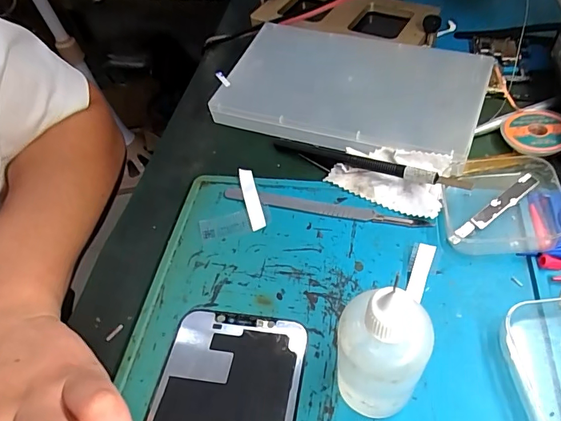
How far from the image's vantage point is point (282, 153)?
12.00 inches

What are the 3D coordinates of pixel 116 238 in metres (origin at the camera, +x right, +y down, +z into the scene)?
(-0.103, 0.019, 0.274)

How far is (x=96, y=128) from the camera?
345mm

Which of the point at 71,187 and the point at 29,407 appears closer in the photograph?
the point at 29,407

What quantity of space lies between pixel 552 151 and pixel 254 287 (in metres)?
0.206

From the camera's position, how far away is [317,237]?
0.820 ft

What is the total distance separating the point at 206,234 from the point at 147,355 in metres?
0.078

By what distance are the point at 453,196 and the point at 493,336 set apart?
0.302ft

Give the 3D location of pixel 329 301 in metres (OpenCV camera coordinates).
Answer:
(0.027, 0.049, 0.223)

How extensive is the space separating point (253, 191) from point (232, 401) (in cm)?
13.3

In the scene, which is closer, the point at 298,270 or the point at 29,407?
the point at 29,407

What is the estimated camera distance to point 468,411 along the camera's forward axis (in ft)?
0.587

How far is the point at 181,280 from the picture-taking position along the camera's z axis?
242 mm

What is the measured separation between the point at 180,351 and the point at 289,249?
8.1 centimetres

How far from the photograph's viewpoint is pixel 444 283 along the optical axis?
0.221 m

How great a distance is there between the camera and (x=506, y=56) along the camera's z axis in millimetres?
331

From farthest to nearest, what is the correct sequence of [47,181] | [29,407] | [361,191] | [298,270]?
[47,181] > [361,191] > [298,270] > [29,407]

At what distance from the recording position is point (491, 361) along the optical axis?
0.192 meters

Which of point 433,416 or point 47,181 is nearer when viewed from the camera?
point 433,416

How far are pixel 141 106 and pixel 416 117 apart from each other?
1213mm

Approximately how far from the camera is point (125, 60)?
4.765 feet

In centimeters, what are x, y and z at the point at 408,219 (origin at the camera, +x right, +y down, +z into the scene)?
(7.7, 0.6, 24.9)

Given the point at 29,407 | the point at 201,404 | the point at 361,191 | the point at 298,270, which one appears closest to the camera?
the point at 29,407
